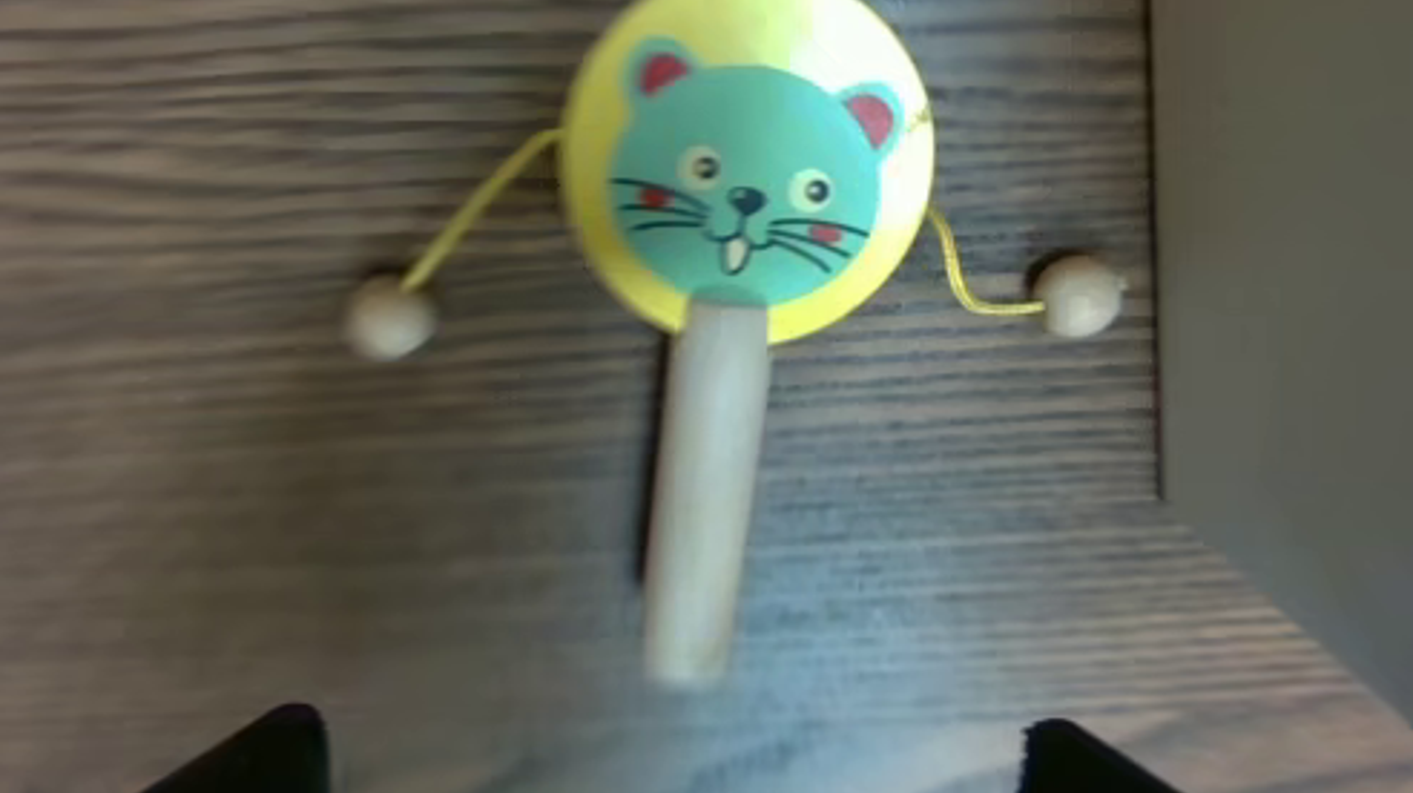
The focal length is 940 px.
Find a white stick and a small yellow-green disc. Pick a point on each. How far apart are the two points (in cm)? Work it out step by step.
White stick: pixel (716, 389), depth ≈ 13.2 cm
Small yellow-green disc: pixel (748, 150), depth ≈ 12.4 cm
Gap across the image ≈ 3.2 cm
Depth gap = 13.2 - 12.4 = 0.8 cm
Distance = √(gap across the image² + depth gap²) = √(3.2² + 0.8²) = 3.3 cm
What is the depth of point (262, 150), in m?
0.134
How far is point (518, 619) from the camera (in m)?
0.160
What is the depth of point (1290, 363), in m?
0.109
